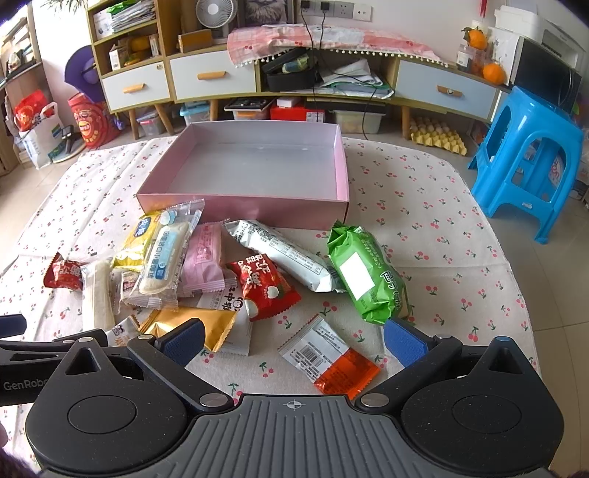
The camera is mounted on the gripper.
Input: Which is closer: the spot at (x=429, y=97), the spot at (x=415, y=309)?
A) the spot at (x=415, y=309) B) the spot at (x=429, y=97)
Output: A
Input: How far is the spot at (x=215, y=197) located from the spot at (x=415, y=309)?
A) 11.5 centimetres B) 24.2 centimetres
Output: B
Input: How far from the spot at (x=429, y=97) is the spot at (x=515, y=222)?
A) 351.9 centimetres B) 60.0 centimetres C) 195.1 centimetres D) 108.2 centimetres
Output: B
